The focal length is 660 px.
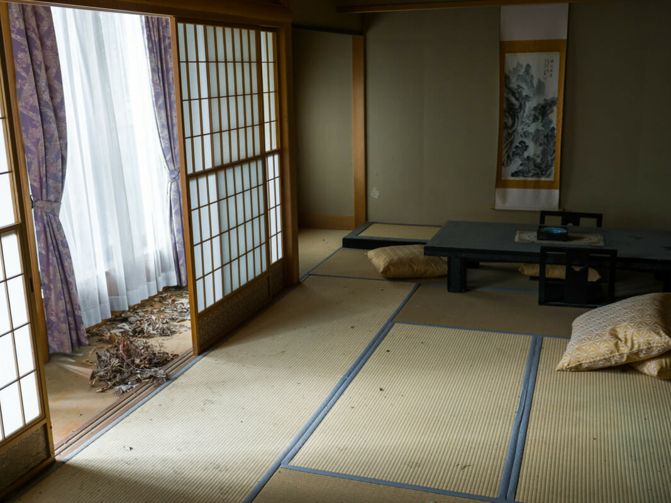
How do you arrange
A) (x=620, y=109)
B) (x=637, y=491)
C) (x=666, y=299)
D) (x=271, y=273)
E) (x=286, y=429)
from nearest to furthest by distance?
(x=637, y=491)
(x=286, y=429)
(x=666, y=299)
(x=271, y=273)
(x=620, y=109)

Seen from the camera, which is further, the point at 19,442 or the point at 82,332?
the point at 82,332

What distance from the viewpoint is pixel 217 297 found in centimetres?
462

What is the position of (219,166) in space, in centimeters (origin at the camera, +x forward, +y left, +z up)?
(458, 80, 59)

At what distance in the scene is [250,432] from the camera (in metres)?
3.36

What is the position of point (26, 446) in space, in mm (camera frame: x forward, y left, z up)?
(2986, 1390, -876)

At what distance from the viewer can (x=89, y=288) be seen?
4.79 metres

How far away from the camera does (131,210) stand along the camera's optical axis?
5243 mm

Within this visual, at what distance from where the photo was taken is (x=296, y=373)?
13.1ft

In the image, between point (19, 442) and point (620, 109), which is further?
point (620, 109)

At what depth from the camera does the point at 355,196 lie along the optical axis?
295 inches

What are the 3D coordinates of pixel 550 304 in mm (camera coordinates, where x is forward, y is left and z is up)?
(5034, -1627, -402)

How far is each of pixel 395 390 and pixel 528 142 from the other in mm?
3883

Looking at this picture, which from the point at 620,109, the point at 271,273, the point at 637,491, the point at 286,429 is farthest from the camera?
the point at 620,109

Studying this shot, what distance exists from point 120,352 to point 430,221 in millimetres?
3970

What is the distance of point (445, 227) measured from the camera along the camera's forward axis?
595 centimetres

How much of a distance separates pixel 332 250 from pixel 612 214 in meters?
2.83

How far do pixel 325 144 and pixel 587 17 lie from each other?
9.70ft

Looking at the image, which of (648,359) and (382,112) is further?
(382,112)

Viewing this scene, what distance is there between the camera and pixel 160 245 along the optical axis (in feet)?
18.3

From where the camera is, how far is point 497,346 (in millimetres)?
4305

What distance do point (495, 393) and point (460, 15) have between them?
4.41 meters

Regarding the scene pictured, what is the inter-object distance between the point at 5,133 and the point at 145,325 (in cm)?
236
